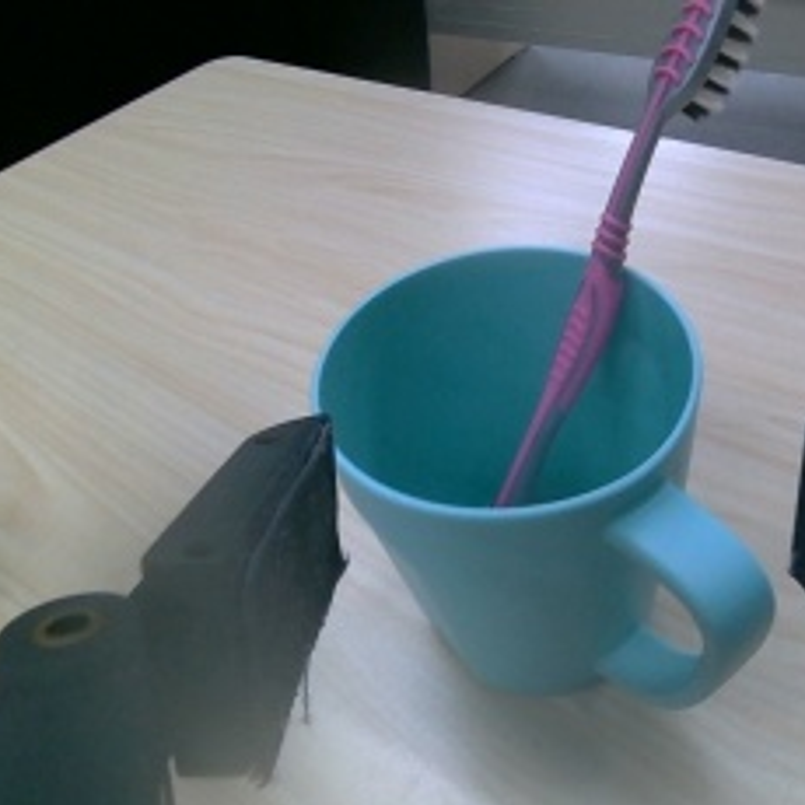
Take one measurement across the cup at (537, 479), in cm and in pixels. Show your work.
Physical size ≈ 12.2 cm
Edge pixels: (470, 252), (597, 682)
Apparent size = √((597 - 470)² + (682 - 252)²) = 448 px
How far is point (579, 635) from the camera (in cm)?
18.7
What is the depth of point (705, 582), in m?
0.141
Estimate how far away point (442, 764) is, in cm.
21.1
